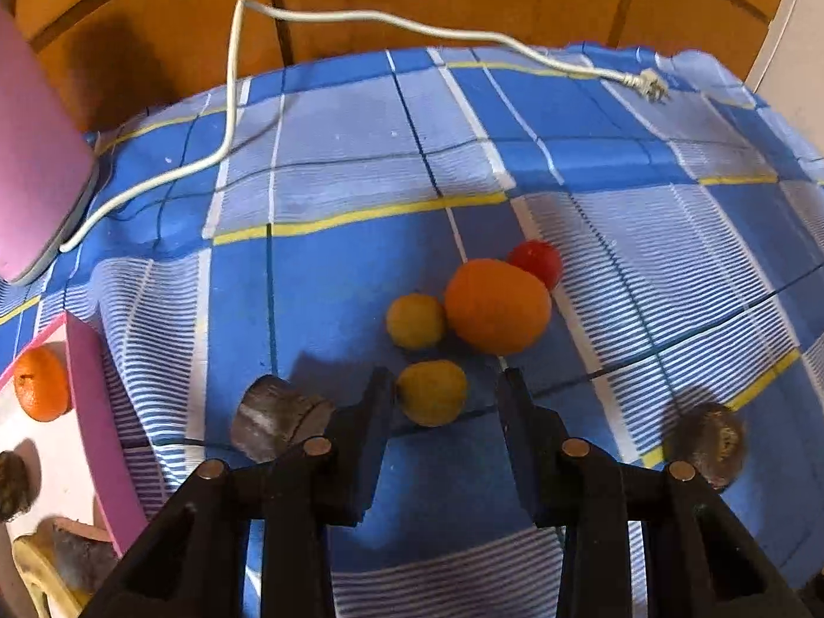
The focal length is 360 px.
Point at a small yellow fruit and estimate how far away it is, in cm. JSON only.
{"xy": [433, 396], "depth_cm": 11.9}
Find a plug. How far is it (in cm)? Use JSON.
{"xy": [650, 83], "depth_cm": 28.4}
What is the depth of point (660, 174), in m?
0.230
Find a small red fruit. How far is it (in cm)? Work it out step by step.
Position in the image: (535, 262)
Opposite edges: (518, 245), (562, 275)
Apparent span = sqrt((562 - 518)^2 + (275 - 245)^2) = 53 px
True span: about 2.4 cm
Depth = focal length * true span / apparent span = 360 * 2.4 / 53 = 16.3 cm
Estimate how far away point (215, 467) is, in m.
0.064
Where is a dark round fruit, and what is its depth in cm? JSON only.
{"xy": [710, 440], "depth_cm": 11.0}
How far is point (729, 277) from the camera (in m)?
0.185
